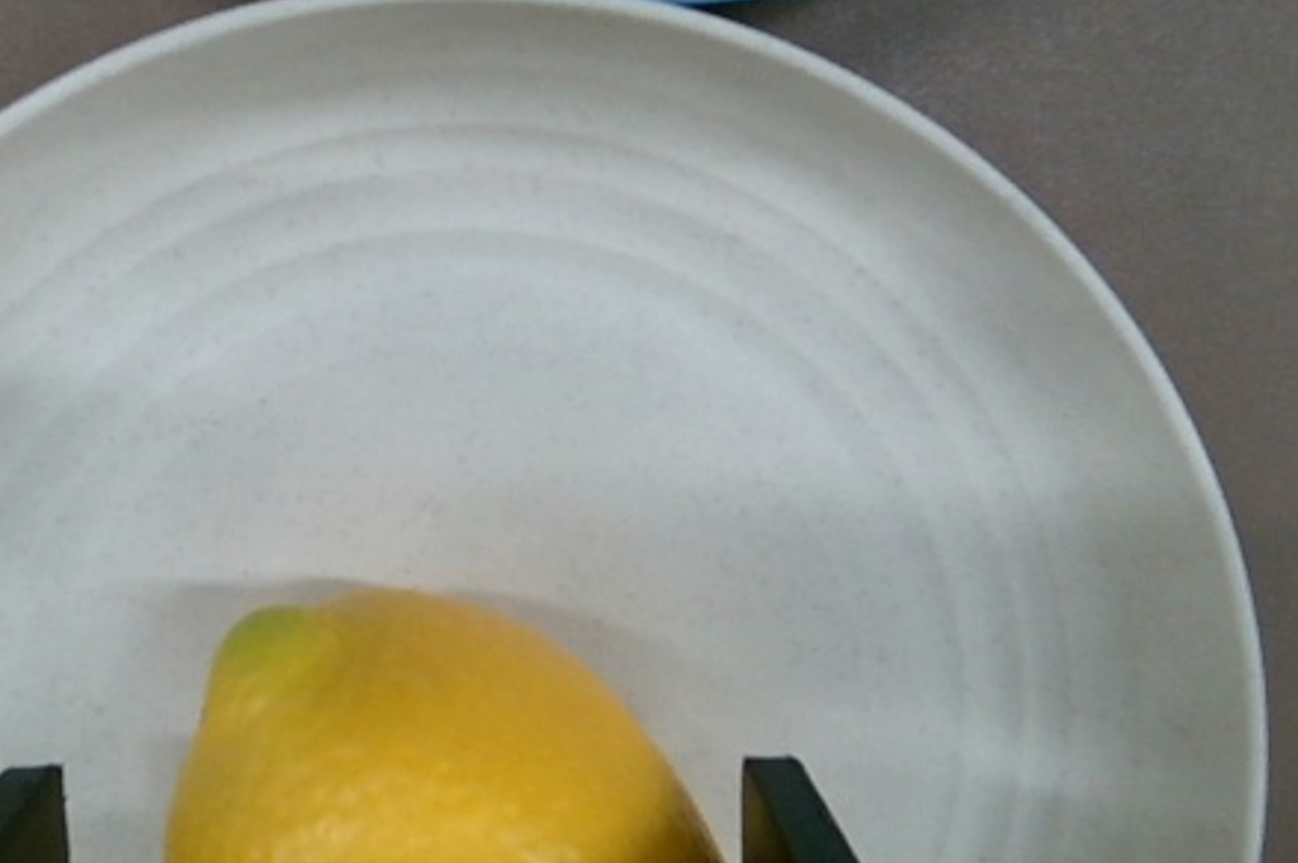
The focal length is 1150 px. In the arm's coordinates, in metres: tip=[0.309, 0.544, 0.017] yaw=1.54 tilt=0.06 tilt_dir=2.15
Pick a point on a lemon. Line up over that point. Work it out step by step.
Lemon: pixel (444, 861)
Going straight down, the gripper lands at: (405, 781)
Offset right in the image ≈ 0.005 m
Offset up in the image ≈ 0.008 m, ignoring height (the point only appears below the landing spot because of the viewpoint)
Image right, in the arm's axes = (cos(yaw), sin(yaw)) = (cos(1.54), sin(1.54)) = (0.031, 1.000)
Image up, in the arm's axes = (-sin(yaw), cos(yaw)) = (-1.000, 0.031)
Move = offset right · image right + offset up · image up = 0.005 · (0.031, 1.000) + 0.008 · (-1.000, 0.031) = (-0.008, 0.005) m
New position = tip + move = (0.309, 0.544) + (-0.008, 0.005) = (0.301, 0.549) m
Distance to move = √((-0.008)² + 0.005²) = 0.009 m
Lined up before the move (within 0.02 m)? 0.009 < 0.02, so yes
